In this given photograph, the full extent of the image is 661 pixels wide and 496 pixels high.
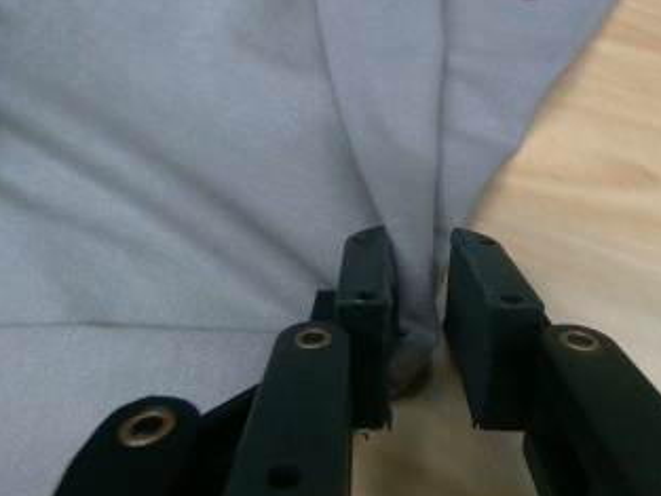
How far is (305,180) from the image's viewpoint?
118 millimetres

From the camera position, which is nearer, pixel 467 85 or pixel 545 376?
pixel 545 376

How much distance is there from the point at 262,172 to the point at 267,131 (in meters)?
0.015

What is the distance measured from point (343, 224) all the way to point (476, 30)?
92 millimetres

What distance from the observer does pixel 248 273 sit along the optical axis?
0.334 ft

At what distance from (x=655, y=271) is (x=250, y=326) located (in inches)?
3.94

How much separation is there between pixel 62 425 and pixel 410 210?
0.269ft

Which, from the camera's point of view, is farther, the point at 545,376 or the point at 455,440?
the point at 455,440

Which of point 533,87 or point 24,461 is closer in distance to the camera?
point 24,461

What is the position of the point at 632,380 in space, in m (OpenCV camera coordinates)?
(0.040, 0.018, 0.057)

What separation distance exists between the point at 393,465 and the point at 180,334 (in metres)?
0.053

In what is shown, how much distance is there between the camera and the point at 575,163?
0.413 ft

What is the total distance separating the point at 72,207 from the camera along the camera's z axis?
12.1 centimetres

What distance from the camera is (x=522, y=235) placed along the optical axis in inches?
4.64

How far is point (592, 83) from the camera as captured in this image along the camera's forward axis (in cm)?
13.8

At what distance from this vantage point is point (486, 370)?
73mm

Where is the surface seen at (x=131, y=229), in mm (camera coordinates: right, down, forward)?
(-47, -5, 115)

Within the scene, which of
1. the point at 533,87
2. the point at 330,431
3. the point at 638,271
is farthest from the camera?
the point at 533,87

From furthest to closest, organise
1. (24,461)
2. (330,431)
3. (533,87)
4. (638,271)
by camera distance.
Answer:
(533,87) → (638,271) → (24,461) → (330,431)

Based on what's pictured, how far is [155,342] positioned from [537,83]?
12.6cm

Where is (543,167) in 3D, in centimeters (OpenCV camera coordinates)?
(6.1, -2.3, 12.6)

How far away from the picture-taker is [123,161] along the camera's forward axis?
13.0 centimetres

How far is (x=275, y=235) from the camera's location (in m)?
0.107
